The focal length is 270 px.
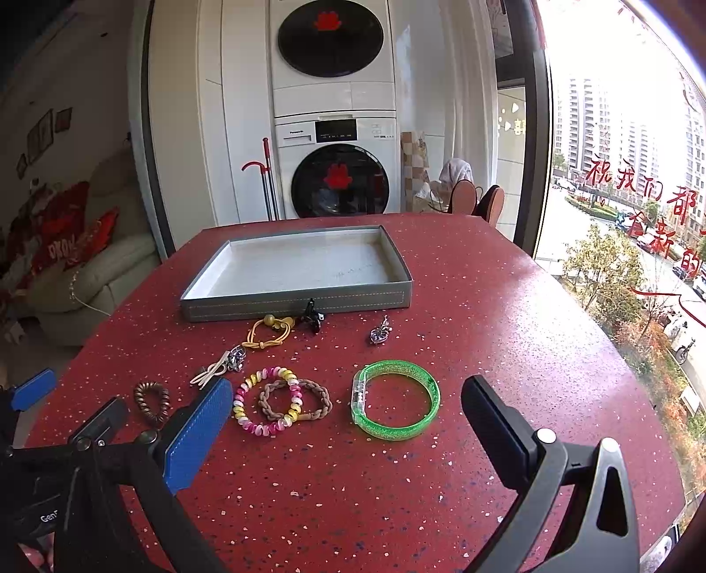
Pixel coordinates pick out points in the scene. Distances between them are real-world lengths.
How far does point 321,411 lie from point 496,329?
0.703 ft

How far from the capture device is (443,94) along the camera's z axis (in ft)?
3.59

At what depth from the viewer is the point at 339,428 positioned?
19.5 cm

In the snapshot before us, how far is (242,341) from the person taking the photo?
286 millimetres

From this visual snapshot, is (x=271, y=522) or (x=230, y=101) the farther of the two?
(x=230, y=101)

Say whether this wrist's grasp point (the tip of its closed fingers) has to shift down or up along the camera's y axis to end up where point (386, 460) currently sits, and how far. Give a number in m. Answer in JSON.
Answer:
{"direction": "down", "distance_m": 0.078}

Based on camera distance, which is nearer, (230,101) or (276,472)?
(276,472)

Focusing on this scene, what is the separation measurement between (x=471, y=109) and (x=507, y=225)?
0.77 metres

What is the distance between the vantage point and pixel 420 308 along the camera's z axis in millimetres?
320

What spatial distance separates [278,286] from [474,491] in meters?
0.34

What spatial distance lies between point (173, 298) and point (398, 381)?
36.3 cm

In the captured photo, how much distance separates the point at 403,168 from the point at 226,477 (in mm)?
1456

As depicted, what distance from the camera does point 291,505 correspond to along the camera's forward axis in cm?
14.1

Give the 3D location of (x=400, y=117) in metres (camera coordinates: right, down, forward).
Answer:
(0.274, -0.920, 1.109)

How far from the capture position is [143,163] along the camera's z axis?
856 mm

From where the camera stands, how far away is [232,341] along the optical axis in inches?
11.26

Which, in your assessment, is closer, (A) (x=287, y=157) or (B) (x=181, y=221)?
(B) (x=181, y=221)

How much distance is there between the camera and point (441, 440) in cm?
17.7

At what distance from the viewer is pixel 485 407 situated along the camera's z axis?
3.15 inches

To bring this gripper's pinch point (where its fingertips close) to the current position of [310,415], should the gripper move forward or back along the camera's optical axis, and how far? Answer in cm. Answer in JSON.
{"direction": "forward", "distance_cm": 7.0}

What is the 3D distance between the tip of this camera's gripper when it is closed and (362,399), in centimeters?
8.1

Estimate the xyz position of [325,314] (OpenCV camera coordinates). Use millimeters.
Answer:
(-23, 16, 320)

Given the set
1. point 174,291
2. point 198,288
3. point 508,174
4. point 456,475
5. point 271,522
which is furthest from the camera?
point 508,174

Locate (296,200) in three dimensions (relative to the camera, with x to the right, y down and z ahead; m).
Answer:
(-0.253, -0.517, 1.310)

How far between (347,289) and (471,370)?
0.515 feet

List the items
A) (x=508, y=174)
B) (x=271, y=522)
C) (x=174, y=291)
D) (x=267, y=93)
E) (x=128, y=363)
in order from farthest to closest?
(x=508, y=174) → (x=267, y=93) → (x=174, y=291) → (x=128, y=363) → (x=271, y=522)

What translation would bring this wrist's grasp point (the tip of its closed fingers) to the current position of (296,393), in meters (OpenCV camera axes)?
(-0.041, 0.039, 0.080)
